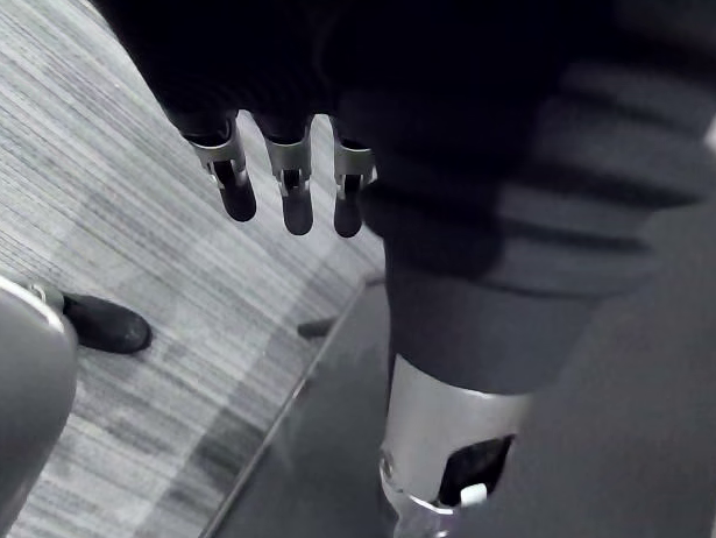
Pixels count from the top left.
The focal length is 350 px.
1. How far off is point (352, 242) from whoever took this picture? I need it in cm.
67.6
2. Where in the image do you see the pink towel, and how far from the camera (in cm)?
not found
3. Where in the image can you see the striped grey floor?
(123, 221)
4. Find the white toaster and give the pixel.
not in the image
